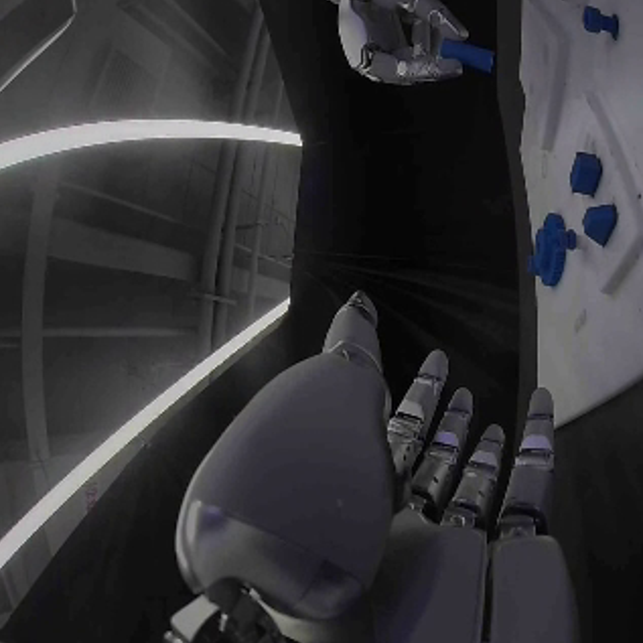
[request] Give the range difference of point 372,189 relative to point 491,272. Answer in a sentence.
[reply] Point 372,189 sits deeper in the scene than point 491,272, by 0.35 m.
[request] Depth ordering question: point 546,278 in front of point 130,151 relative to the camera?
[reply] Yes.
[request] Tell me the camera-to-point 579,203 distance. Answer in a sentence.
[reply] Along the camera's viewing axis, point 579,203 is 0.15 m out.
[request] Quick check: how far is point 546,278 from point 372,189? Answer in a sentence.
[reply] Point 546,278 and point 372,189 sit about 1.23 m from each other.
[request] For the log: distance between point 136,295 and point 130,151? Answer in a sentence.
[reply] The direct distance between point 136,295 and point 130,151 works out to 0.98 m.
